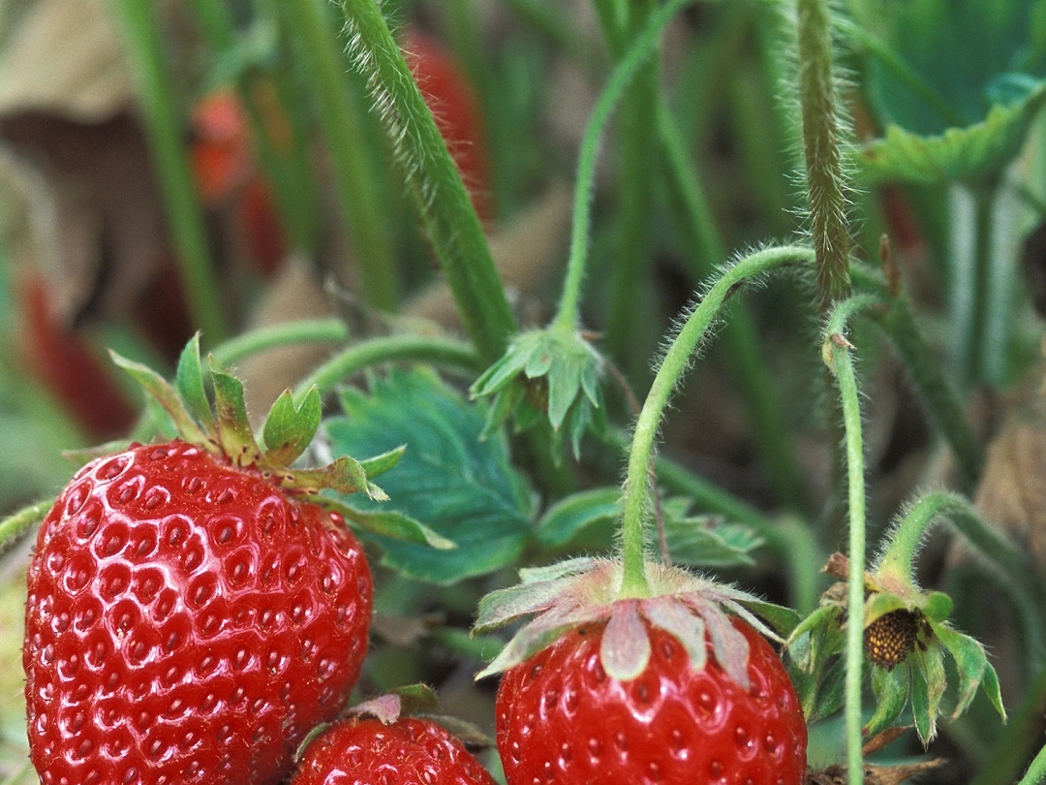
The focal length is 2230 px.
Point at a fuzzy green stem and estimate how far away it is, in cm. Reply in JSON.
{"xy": [852, 590], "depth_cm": 17.0}
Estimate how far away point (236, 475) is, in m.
0.190
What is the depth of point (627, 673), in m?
0.174
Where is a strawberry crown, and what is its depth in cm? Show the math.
Position in the image: (623, 614)
Edge pixels: (478, 611), (780, 611)
Apparent size = 780 - 478 = 302 px
Physical size ≈ 2.4 cm
Depth = focal length * physical size / apparent size = 2230 * 2.4 / 302 = 17.7 cm
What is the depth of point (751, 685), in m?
0.176
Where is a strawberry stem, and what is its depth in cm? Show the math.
Position in the image: (668, 384)
Edge pixels: (620, 592), (746, 253)
Apparent size = sqrt((746 - 620)^2 + (592 - 253)^2) = 362 px
Physical size ≈ 3.0 cm
Depth = focal length * physical size / apparent size = 2230 * 3.0 / 362 = 18.5 cm
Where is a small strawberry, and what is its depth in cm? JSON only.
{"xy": [188, 627], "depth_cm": 18.4}
